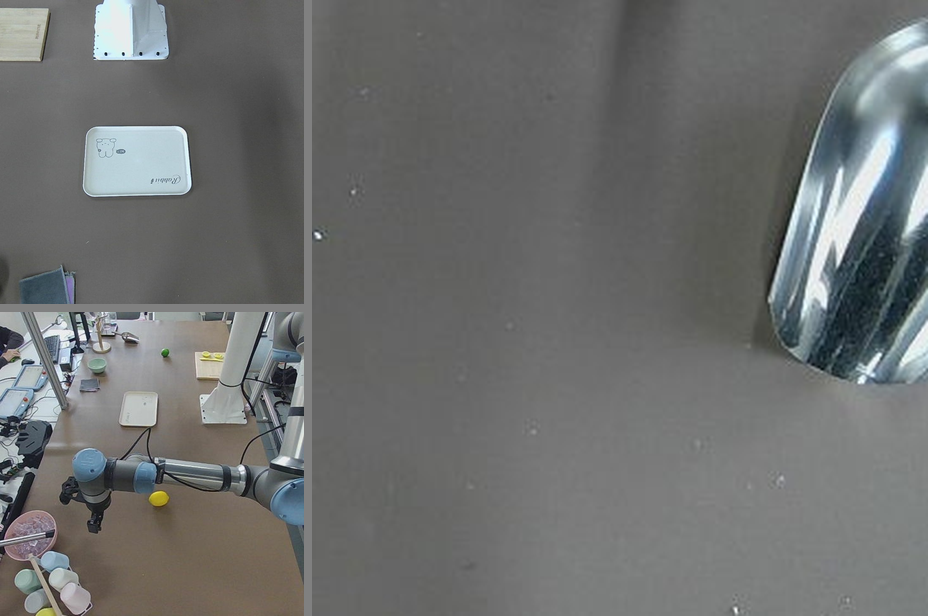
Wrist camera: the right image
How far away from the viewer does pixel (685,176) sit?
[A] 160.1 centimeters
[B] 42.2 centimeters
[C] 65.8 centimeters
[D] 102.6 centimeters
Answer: B
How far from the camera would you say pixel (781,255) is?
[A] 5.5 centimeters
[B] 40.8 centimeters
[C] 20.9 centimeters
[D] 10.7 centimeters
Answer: B
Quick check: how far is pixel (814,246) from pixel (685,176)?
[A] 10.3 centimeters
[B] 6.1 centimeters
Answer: B
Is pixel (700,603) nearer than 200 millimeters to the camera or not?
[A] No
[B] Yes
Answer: A
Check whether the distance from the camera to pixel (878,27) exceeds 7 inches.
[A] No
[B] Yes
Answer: B
